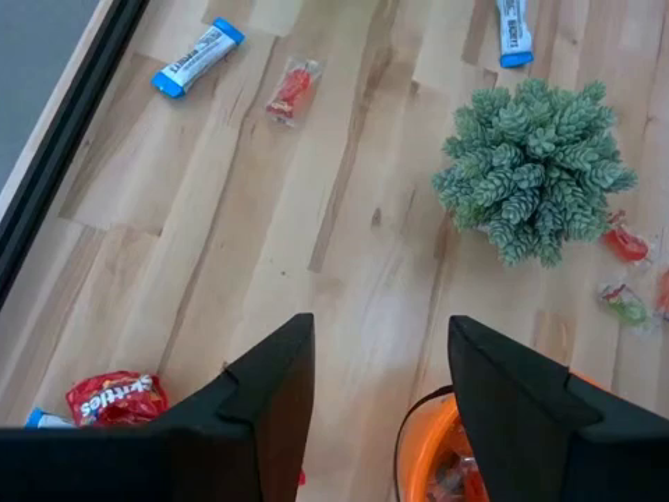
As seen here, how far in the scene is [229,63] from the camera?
441 millimetres

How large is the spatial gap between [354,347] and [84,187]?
0.276 m

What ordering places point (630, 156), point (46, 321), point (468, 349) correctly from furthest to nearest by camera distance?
1. point (630, 156)
2. point (46, 321)
3. point (468, 349)

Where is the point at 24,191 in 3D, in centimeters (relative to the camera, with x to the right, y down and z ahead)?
(-25.4, -4.8, 37.2)

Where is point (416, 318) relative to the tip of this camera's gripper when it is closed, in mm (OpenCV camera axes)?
(62, 41, 299)

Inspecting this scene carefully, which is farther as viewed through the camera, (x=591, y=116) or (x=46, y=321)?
(x=46, y=321)

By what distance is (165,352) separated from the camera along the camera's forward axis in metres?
0.376

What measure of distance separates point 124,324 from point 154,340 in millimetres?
28

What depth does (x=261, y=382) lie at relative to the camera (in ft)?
0.231

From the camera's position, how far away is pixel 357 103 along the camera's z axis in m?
0.449

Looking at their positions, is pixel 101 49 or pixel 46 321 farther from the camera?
pixel 101 49

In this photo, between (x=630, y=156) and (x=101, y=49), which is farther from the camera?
(x=630, y=156)

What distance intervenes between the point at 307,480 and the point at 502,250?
9.54 inches

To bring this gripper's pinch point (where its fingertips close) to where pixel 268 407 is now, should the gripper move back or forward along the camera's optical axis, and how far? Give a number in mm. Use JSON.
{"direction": "back", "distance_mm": 46}

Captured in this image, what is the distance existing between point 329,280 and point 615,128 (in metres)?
0.355

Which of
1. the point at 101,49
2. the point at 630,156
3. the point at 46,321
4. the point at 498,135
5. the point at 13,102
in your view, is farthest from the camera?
the point at 13,102

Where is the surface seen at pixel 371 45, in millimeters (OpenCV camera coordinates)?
(38, -212, 466)

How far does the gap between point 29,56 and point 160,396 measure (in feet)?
4.492

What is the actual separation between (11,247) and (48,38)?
1261mm

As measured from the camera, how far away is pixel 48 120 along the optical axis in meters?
0.406

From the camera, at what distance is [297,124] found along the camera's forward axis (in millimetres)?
436

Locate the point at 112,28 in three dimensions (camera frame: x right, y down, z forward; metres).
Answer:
(-0.206, -0.206, 0.421)

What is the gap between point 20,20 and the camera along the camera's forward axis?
1.315 meters

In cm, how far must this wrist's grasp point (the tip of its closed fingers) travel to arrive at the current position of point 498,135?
27.8

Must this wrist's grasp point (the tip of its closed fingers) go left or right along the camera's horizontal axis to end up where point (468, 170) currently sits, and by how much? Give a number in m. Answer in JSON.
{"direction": "right", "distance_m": 0.088}

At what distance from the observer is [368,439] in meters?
0.380

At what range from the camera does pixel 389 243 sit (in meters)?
0.421
